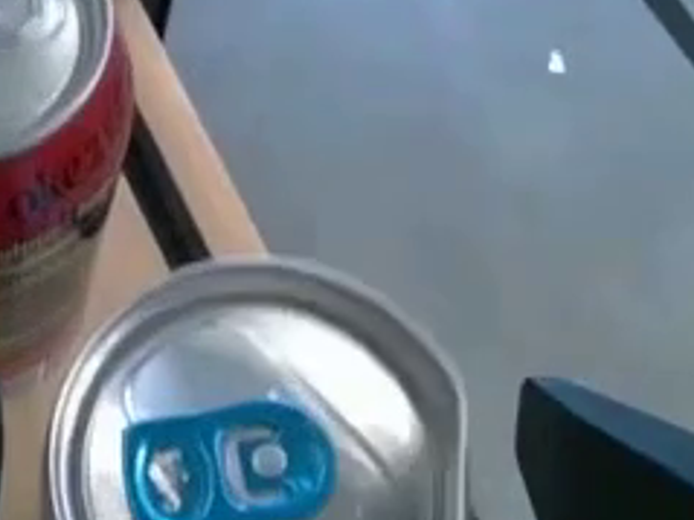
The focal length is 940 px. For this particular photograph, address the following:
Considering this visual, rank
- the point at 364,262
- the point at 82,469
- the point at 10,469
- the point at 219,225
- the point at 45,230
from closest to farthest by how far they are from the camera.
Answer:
the point at 82,469 < the point at 45,230 < the point at 10,469 < the point at 219,225 < the point at 364,262

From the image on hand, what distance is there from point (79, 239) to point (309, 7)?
4.717 feet

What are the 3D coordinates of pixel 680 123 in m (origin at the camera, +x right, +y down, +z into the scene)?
(0.539, -0.226, 1.654)

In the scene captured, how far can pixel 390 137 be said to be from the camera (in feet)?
4.833

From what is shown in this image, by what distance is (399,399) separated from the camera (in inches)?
4.65

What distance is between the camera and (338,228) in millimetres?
1378

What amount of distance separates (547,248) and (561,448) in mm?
1395

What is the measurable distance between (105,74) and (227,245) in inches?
6.43

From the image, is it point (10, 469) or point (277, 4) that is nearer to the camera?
point (10, 469)

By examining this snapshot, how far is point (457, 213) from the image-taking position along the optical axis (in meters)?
1.447

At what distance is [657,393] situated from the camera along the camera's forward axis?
141.5 centimetres

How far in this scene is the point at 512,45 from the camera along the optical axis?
5.327 ft

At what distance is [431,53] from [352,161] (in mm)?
262

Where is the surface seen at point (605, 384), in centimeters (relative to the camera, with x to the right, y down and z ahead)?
(35.3, 17.5, 139.5)

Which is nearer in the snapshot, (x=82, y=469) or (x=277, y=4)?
(x=82, y=469)

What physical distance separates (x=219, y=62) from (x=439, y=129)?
35.8cm

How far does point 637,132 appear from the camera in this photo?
161.7 centimetres

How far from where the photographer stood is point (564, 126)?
1.579 m

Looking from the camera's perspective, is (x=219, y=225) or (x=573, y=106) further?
(x=573, y=106)

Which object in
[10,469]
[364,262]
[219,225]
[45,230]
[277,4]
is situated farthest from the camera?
[277,4]

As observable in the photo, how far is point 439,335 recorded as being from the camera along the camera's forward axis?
4.435 ft

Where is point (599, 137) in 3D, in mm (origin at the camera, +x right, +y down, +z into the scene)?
(395, -196, 1591)

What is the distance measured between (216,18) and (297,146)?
25.7 centimetres
